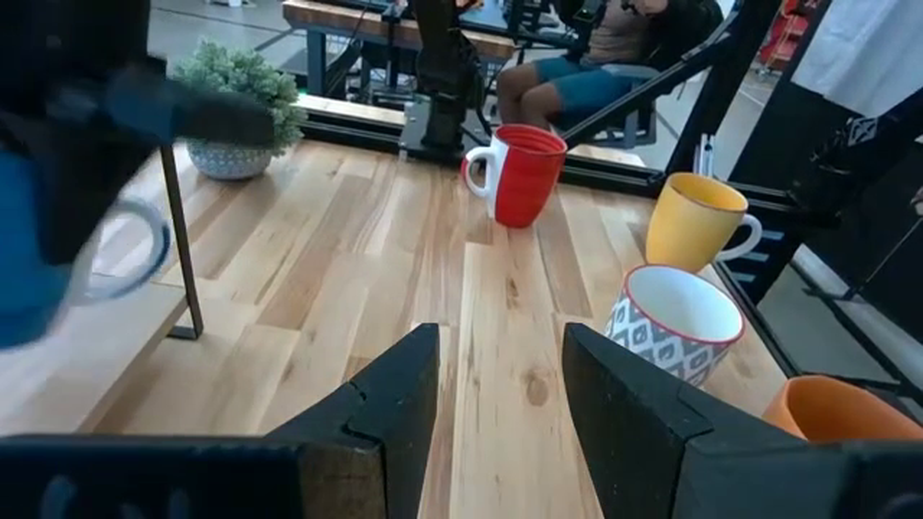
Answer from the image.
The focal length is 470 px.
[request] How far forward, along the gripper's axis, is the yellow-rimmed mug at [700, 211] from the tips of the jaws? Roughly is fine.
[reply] 38 centimeters
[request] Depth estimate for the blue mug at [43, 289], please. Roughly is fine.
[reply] 22 centimeters
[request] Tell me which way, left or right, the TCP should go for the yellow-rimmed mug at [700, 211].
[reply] right
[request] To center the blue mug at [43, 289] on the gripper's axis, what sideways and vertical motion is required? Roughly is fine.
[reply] left: 21 centimeters and down: 3 centimeters
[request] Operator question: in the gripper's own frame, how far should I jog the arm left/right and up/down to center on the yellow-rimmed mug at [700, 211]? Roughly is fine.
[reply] right: 23 centimeters and down: 6 centimeters
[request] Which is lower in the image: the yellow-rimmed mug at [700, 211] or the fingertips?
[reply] the fingertips
